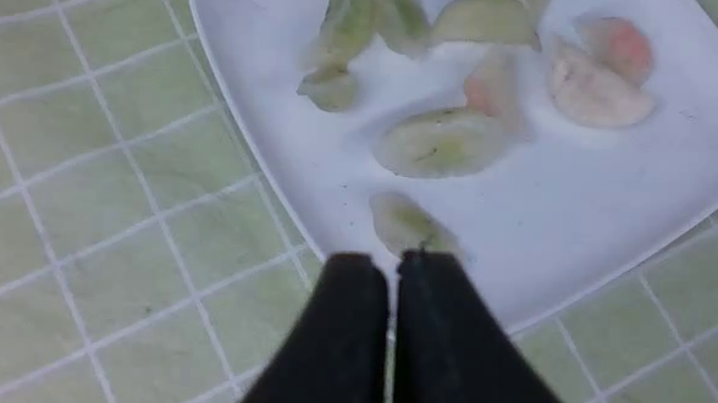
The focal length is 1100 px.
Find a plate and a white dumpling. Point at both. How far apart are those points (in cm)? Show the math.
Plate: at (591, 196), depth ≈ 52.5 cm
White dumpling: at (445, 144), depth ≈ 50.9 cm
Offset in the image plane ≈ 7.5 cm
Depth offset = 52.5 - 50.9 = 1.6 cm
Distance = √(offset in the image plane² + depth offset²) = √(7.5² + 1.6²) = 7.7 cm
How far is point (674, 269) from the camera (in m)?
0.52
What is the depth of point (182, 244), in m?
0.49
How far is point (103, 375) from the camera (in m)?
0.46
